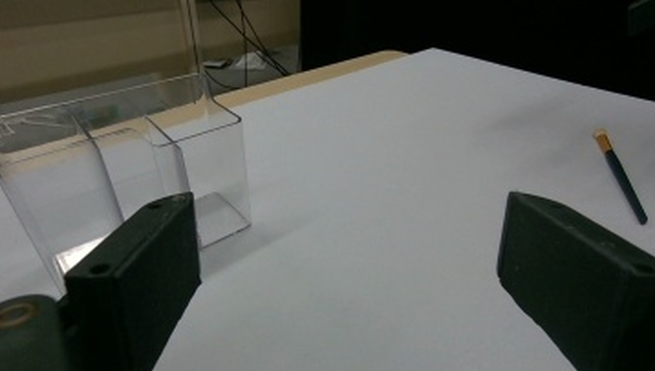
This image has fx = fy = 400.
<question>I'm trying to tell which is farther from the camera, pixel 520,218 or pixel 15,260.</question>
<answer>pixel 15,260</answer>
<question>Can you tell how far pixel 562,267 is from the camera in centimeters? A rough figure will do.</question>
<answer>approximately 8cm</answer>
<question>Estimate how far from the lens pixel 218,84 is. Measure in centimeters. A rough figure will do.</question>
<answer>approximately 220cm</answer>
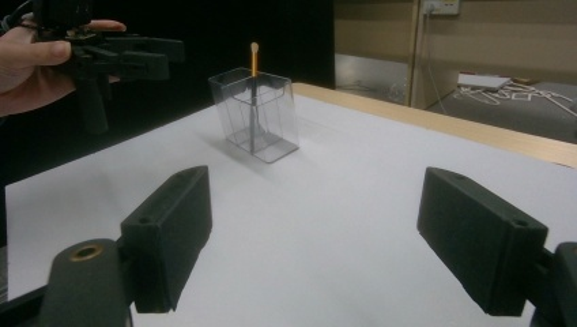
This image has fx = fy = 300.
<question>I'm trying to tell which is farther from the camera, pixel 21,209 or pixel 26,147.</question>
<answer>pixel 26,147</answer>
<question>Can you tell how far pixel 389,33 is from the camera in centimeters? A rough figure will do.</question>
<answer>approximately 174cm</answer>
<question>Estimate how far from the lens pixel 442,91 is. Measure in centimeters. A rough figure will do.</question>
<answer>approximately 207cm</answer>
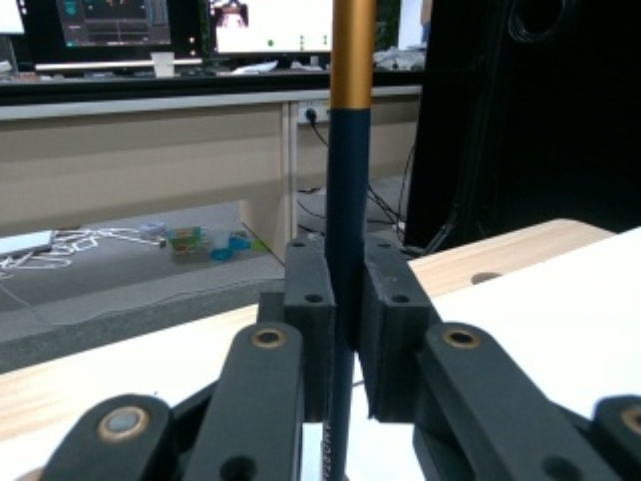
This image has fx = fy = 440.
<question>I'm trying to tell which is farther from the camera, pixel 197,249 or pixel 439,343.</question>
<answer>pixel 197,249</answer>
<question>Can you tell how far pixel 527,255 is from the camera in centimeters? A rough figure will do.</question>
<answer>approximately 53cm</answer>
<question>Estimate how far from the lens pixel 127,143 is. Measure in centimeters. A rough figure will do.</question>
<answer>approximately 138cm</answer>
